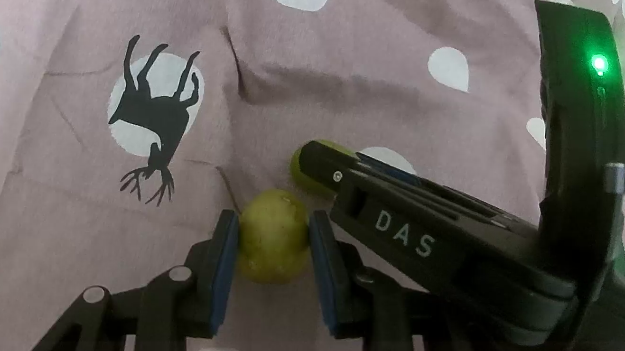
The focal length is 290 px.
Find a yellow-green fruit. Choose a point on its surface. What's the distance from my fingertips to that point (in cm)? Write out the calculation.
Where the fingertips would meet: pixel (276, 223), depth ≈ 13.1 cm
Yellow-green fruit: pixel (273, 237), depth ≈ 11.3 cm
Forward = object depth - fingertip depth = 11.3 - 13.1 = -1.8 cm
Right of the fingertips ≈ -0.1 cm
Down from the fingertips ≈ 0.1 cm
Straight-line distance = √(forward² + right² + down²) = √((-1.8)² + (-0.1)² + 0.1²) = 1.8 cm
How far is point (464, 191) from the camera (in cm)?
20.9
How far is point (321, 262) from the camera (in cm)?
8.9
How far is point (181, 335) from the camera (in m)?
0.059
